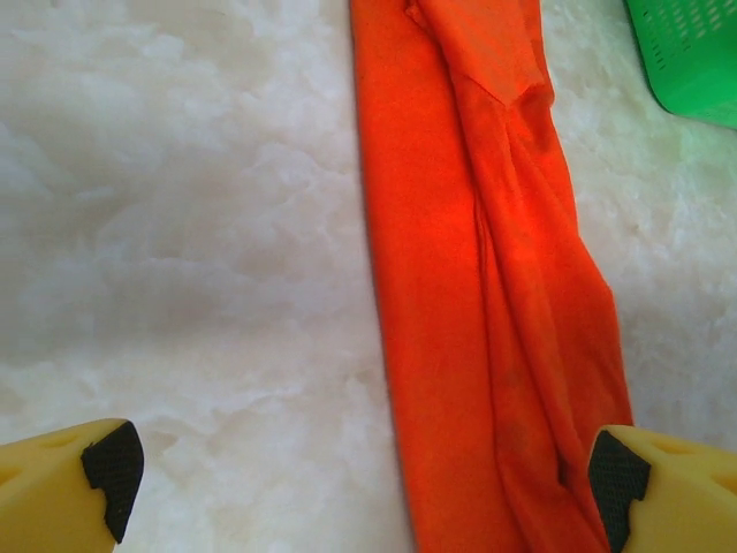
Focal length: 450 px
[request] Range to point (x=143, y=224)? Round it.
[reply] 8 inches.
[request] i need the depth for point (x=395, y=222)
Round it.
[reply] 10 inches.
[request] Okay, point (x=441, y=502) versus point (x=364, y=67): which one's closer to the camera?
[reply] Point (x=441, y=502).
